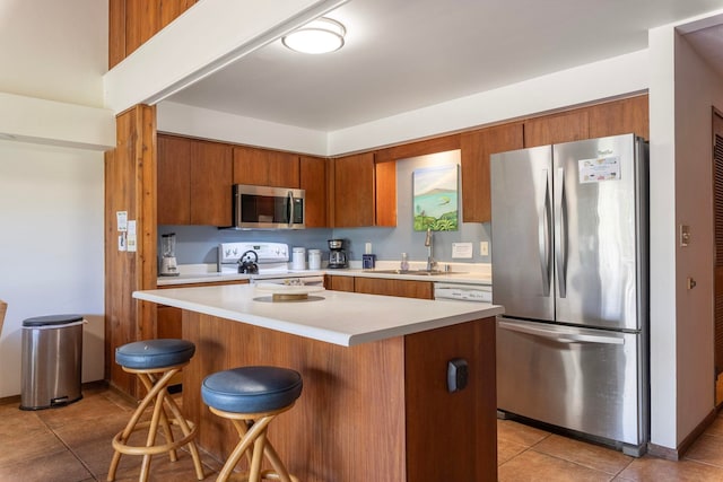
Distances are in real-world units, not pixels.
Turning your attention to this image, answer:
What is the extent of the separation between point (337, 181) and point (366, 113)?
953mm

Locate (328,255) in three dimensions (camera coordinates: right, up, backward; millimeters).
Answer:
(-393, -173, -5508)

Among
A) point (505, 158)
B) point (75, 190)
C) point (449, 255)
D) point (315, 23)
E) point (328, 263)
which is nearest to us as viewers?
point (315, 23)

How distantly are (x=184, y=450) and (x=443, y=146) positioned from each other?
308cm

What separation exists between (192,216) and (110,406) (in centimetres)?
164

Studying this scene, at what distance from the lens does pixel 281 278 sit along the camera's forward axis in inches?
173

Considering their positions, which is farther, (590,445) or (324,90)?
(324,90)

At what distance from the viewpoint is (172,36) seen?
2.95 m

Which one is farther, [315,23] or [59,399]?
[59,399]

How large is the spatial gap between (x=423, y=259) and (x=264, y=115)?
208 cm

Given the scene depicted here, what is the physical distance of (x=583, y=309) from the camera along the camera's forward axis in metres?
2.69

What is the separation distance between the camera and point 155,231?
3.40 meters

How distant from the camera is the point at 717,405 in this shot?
126 inches

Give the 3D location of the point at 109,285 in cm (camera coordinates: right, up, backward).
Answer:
(-204, -36, -378)

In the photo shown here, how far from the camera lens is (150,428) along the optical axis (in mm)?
2248

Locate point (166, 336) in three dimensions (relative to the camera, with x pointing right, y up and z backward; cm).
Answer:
(-148, -73, -355)

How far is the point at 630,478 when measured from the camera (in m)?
2.30

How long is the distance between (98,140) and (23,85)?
61 cm

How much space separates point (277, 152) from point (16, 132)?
218 centimetres

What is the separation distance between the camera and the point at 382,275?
4160 millimetres

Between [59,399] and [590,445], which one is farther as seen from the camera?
[59,399]

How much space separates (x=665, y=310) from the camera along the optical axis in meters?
2.51

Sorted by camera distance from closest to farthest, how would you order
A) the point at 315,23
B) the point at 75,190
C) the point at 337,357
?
the point at 337,357 < the point at 315,23 < the point at 75,190
